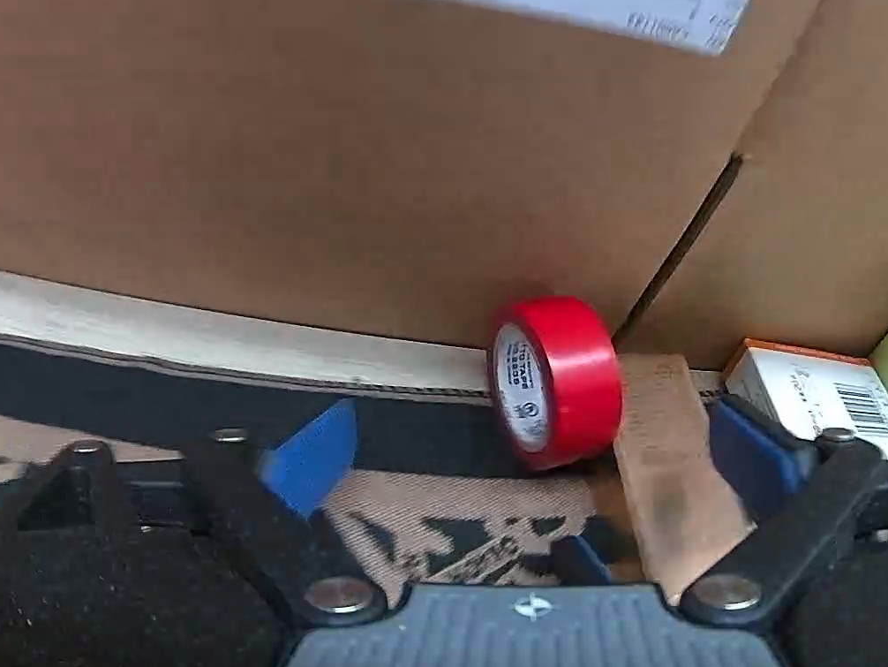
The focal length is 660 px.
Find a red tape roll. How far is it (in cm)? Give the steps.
Pixel: (557, 382)
Opposite edges: (529, 301), (579, 460)
Span in pixels = sqrt((579 - 529)^2 + (460 - 301)^2) = 167 px
Actual span: about 4.5 cm
Distance = focal length * actual span / span in pixels = 660 * 4.5 / 167 = 17.8 cm
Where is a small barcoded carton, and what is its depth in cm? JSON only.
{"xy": [814, 386], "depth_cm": 21.0}
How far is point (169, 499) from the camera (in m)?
0.080
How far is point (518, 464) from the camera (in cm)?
18.4
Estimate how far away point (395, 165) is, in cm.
15.3
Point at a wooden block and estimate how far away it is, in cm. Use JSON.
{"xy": [663, 466], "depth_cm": 16.9}
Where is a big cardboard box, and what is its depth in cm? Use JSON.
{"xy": [186, 0], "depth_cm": 11.6}
